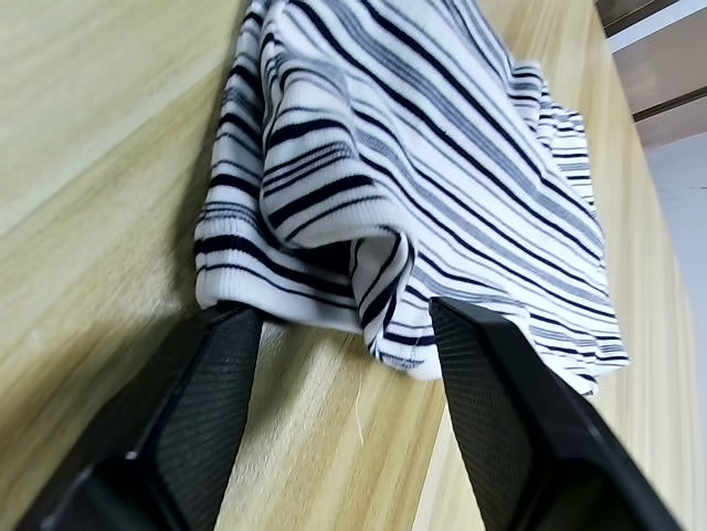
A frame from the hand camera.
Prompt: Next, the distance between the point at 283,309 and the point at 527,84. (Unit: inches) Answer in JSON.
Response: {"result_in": 9.3}

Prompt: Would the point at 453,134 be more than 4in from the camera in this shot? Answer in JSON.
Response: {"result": true}

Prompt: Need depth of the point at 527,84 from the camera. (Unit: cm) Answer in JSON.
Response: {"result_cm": 22.4}

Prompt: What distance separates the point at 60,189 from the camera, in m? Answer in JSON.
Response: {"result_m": 0.071}

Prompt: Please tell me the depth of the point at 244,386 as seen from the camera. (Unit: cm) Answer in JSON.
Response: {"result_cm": 8.9}

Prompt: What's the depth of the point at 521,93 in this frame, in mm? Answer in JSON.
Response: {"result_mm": 221}

